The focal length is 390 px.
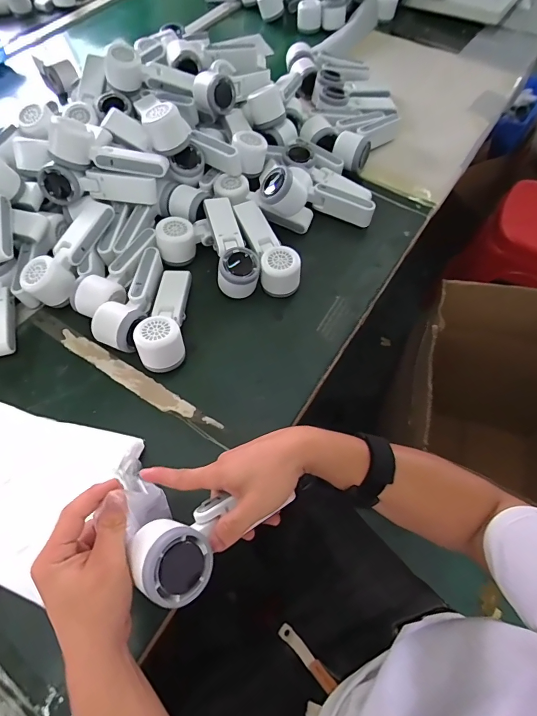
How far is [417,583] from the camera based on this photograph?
569 mm

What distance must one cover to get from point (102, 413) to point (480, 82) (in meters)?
0.927

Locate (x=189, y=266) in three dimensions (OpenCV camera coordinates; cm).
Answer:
(-12.5, -14.6, 62.7)

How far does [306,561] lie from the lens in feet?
1.942

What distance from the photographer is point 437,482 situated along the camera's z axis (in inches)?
15.18

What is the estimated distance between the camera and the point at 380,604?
1.716ft

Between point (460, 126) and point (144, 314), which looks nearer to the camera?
point (144, 314)

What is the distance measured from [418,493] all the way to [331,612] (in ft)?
0.897

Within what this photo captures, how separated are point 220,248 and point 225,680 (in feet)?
2.073

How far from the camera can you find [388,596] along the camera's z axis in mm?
535

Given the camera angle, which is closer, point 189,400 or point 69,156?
point 189,400

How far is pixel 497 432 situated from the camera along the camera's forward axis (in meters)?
1.104

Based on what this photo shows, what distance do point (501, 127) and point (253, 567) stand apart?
1.746 meters

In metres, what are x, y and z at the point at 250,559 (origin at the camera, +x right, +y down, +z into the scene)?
(-0.028, 0.319, 0.624)

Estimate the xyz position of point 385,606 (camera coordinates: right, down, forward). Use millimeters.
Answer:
(154, 328, 520)

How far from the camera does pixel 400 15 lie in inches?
38.13

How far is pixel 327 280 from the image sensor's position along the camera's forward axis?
61.2 cm

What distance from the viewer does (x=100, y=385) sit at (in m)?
0.524

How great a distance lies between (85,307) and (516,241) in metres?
1.015

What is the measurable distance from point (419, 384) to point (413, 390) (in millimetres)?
30

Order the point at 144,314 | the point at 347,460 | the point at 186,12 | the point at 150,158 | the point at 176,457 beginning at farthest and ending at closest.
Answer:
the point at 186,12, the point at 150,158, the point at 144,314, the point at 176,457, the point at 347,460

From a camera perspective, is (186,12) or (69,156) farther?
(186,12)

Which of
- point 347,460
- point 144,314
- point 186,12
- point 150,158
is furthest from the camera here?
point 186,12
